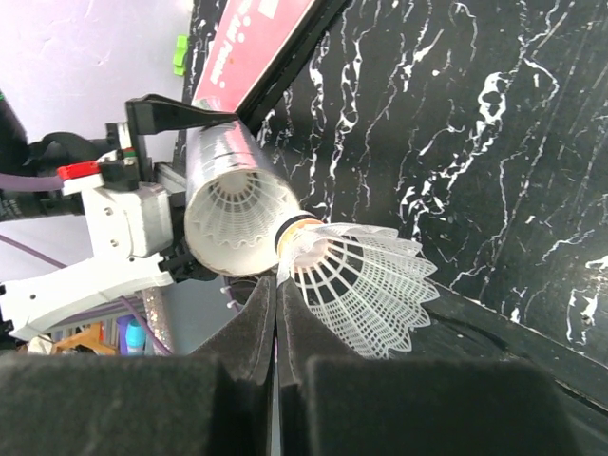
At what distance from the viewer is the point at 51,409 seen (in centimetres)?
3.0

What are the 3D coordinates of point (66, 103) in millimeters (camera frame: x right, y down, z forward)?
(-394, -207, 658)

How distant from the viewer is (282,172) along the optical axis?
56.6 centimetres

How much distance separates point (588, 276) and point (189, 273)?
41.9cm

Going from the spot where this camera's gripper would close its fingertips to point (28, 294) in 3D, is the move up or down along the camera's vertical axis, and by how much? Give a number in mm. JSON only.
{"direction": "down", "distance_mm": 59}

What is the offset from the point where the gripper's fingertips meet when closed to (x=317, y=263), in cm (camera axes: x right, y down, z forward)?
(1.6, -0.6, 3.0)

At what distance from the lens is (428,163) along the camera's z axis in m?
0.42

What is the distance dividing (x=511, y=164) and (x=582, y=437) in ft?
0.77

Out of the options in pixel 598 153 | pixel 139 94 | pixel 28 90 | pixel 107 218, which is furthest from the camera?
pixel 139 94

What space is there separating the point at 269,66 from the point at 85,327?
2.600 feet

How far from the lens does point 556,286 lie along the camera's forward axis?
34.8 centimetres

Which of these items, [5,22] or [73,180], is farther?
[5,22]

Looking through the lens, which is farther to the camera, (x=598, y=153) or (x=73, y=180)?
(x=598, y=153)

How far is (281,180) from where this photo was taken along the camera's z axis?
0.23 metres

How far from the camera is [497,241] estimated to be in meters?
0.38

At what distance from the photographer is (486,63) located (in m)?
0.37

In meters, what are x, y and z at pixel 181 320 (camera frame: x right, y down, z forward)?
(-0.245, 0.186, 0.808)

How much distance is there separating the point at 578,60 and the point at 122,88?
2.193 ft

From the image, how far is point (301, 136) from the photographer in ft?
1.76

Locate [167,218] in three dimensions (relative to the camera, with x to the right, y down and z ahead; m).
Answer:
(-0.084, -0.006, 0.249)

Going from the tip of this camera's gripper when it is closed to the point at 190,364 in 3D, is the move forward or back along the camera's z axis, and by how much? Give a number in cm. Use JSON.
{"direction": "back", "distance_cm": 11.5}

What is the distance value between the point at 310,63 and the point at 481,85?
219mm

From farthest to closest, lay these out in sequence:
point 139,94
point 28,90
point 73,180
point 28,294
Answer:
1. point 139,94
2. point 28,90
3. point 28,294
4. point 73,180

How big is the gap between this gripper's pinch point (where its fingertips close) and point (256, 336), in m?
0.06

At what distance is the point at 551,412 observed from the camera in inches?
1.27

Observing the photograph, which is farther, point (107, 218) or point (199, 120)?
point (199, 120)

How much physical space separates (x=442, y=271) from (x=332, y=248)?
10.66 inches
